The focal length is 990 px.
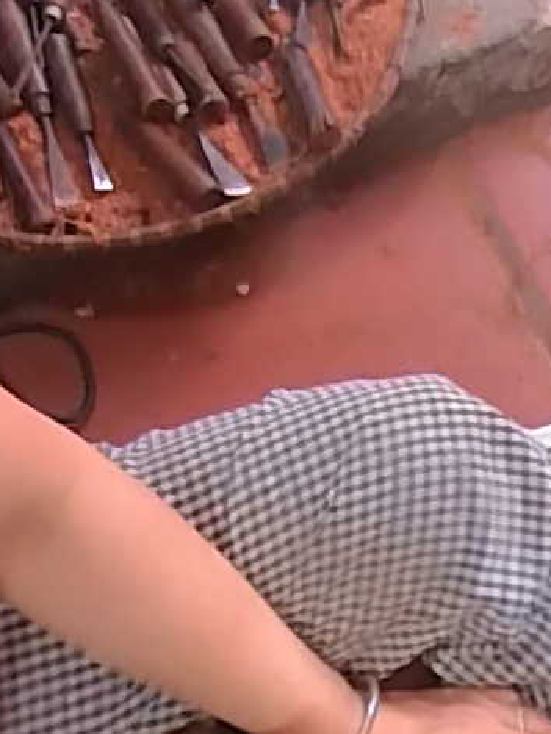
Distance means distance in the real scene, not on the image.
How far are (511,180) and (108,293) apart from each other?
0.36 m

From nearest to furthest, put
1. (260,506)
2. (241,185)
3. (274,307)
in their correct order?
(260,506) → (241,185) → (274,307)

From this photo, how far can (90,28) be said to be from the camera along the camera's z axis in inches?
31.20

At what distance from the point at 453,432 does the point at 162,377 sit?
14.12 inches

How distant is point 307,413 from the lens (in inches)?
21.16

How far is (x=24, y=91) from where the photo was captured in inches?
29.84

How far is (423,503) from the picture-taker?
51.1 centimetres

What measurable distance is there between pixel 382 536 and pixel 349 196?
1.296ft

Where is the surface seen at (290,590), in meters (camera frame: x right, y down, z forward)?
(0.008, 0.116, 0.523)

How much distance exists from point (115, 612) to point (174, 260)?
42.3cm

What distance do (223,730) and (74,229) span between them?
368mm

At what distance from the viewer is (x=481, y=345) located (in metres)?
0.81

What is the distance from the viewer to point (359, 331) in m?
0.81

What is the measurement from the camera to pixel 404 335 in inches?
32.01

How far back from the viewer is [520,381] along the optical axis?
791 mm

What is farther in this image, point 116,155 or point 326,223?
point 326,223

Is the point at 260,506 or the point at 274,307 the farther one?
the point at 274,307

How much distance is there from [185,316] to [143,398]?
0.260 ft

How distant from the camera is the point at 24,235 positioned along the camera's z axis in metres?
0.72

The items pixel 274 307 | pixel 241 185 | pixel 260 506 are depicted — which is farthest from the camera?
pixel 274 307

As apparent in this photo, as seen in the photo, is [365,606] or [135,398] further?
[135,398]

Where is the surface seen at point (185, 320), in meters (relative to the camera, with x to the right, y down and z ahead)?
(-0.074, -0.039, 0.814)

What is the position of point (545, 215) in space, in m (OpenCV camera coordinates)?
(0.236, -0.133, 0.854)
